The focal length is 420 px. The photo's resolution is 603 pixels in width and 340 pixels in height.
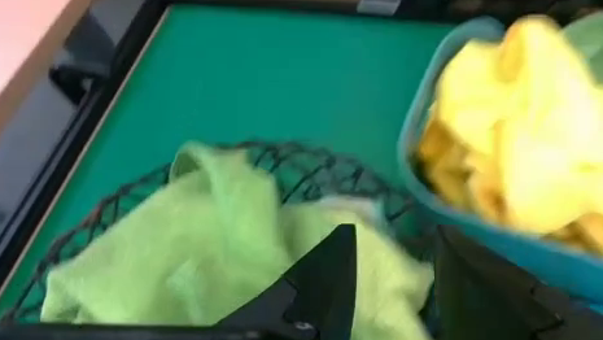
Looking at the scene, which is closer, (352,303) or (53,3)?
(352,303)

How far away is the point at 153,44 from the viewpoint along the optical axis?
0.585 m

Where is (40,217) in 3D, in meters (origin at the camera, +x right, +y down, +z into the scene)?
(-0.274, 0.050, 0.471)

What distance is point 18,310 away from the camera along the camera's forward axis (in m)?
0.417

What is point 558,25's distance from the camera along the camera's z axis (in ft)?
1.498

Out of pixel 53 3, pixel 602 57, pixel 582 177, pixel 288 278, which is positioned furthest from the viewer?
pixel 53 3

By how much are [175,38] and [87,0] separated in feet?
0.611

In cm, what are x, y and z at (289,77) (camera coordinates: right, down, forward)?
(-1.3, -11.2, 51.3)

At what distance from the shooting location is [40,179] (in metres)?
0.481

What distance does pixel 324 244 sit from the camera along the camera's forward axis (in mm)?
91

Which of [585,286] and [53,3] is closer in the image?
[585,286]

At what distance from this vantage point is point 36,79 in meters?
0.590

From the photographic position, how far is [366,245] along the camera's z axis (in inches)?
10.37

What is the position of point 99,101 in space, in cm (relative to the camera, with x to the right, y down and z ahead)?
(-24.2, -8.2, 53.0)

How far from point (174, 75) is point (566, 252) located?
18.77 inches

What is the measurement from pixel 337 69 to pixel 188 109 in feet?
0.604

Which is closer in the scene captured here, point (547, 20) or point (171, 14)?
point (547, 20)

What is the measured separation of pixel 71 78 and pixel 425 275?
48.2 centimetres

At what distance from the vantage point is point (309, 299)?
66 mm

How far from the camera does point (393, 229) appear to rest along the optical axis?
0.297 m

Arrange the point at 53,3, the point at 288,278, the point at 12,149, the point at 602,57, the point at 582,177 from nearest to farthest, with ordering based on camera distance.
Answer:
the point at 288,278 < the point at 582,177 < the point at 602,57 < the point at 12,149 < the point at 53,3

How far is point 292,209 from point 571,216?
0.556ft
